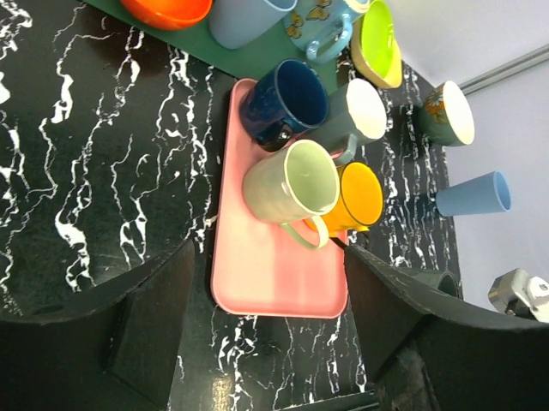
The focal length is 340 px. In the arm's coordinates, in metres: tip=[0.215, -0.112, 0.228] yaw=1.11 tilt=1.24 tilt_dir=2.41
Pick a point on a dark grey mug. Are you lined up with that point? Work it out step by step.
Dark grey mug: pixel (355, 123)
Going straight down, the gripper lands at: (128, 277)
Error right in the image ~ 0.213 m
Error up in the image ~ 0.193 m
Image right, in the arm's axes = (cos(yaw), sin(yaw)) = (cos(1.11), sin(1.11)) = (0.445, 0.896)
Image up, in the arm's axes = (-sin(yaw), cos(yaw)) = (-0.896, 0.445)
Move = error right * image right + error up * image up = 0.213 * (0.445, 0.896) + 0.193 * (-0.896, 0.445) = (-0.078, 0.277) m
New position = tip + move = (0.215, -0.112) + (-0.078, 0.277) = (0.137, 0.165) m
Length of the move = sqrt((-0.078)**2 + 0.277**2) = 0.288 m
Lined up (within 0.02 m)? 0.288 >= 0.02, so no
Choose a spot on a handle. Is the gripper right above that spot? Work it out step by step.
Handle: pixel (317, 220)
Going straight down, the gripper lands at: (128, 277)
Error right in the image ~ 0.178 m
Error up in the image ~ 0.071 m
Image right, in the arm's axes = (cos(yaw), sin(yaw)) = (cos(1.11), sin(1.11)) = (0.445, 0.896)
Image up, in the arm's axes = (-sin(yaw), cos(yaw)) = (-0.896, 0.445)
Move = error right * image right + error up * image up = 0.178 * (0.445, 0.896) + 0.071 * (-0.896, 0.445) = (0.016, 0.191) m
New position = tip + move = (0.215, -0.112) + (0.016, 0.191) = (0.231, 0.079) m
Length of the move = sqrt(0.016**2 + 0.191**2) = 0.192 m
Lined up (within 0.02 m)? 0.192 >= 0.02, so no
